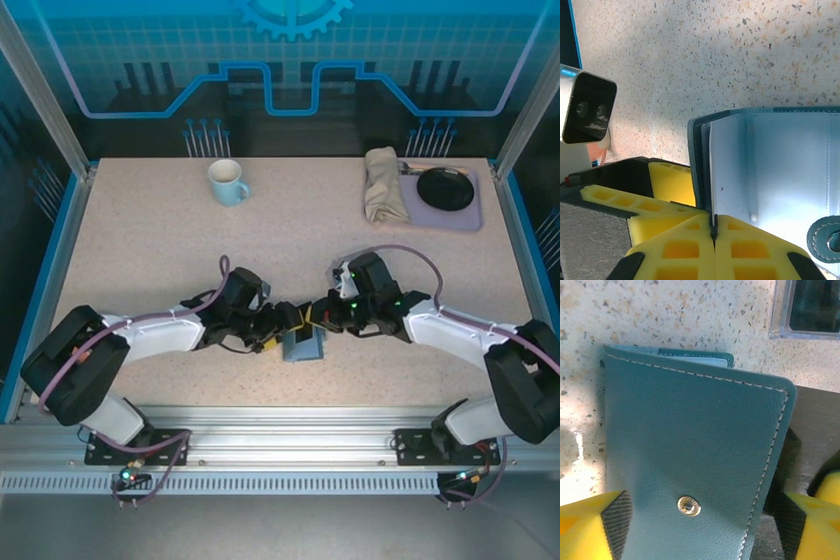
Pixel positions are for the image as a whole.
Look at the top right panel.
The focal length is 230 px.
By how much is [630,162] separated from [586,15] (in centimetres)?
41.5

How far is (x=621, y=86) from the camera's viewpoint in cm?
38.0

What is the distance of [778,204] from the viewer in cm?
14.2

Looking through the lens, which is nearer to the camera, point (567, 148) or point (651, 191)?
point (567, 148)

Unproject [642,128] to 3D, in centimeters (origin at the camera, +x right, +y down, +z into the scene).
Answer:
(-8.4, -1.8, 34.0)

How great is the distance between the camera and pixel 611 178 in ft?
0.553

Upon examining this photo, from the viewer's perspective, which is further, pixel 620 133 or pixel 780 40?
pixel 620 133

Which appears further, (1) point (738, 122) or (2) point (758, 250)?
(1) point (738, 122)

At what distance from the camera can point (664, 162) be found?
0.189 metres

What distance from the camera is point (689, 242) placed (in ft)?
0.227

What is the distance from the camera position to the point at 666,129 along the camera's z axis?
0.928 ft

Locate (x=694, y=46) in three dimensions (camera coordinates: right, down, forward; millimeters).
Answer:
(-4, -85, 210)

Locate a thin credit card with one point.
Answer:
[726, 169]

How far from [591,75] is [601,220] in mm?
89

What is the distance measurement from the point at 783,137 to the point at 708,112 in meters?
0.093

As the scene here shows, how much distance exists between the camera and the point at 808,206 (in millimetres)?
129

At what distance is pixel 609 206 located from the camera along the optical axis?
0.096m
